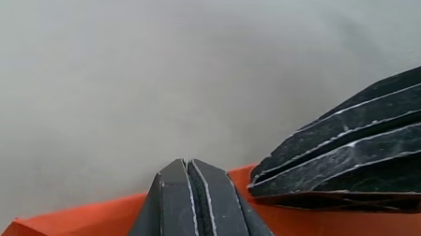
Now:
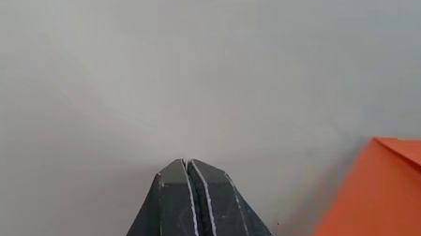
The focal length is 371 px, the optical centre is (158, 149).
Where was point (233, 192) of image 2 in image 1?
on the gripper
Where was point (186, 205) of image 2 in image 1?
on the gripper
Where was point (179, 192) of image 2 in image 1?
on the gripper
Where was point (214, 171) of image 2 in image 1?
on the gripper
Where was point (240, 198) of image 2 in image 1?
on the gripper
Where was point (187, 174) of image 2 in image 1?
on the gripper
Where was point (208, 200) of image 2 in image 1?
on the gripper
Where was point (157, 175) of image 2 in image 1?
on the gripper
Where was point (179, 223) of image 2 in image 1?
on the gripper
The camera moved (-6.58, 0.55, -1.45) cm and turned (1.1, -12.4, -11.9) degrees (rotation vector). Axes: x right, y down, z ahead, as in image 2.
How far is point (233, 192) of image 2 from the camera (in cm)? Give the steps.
Match in image 1: it moves with the camera, so can't triangulate
Depth ~ 7.4 cm
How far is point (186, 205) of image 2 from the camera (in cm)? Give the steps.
Match in image 1: it moves with the camera, so can't triangulate
Depth ~ 6.9 cm
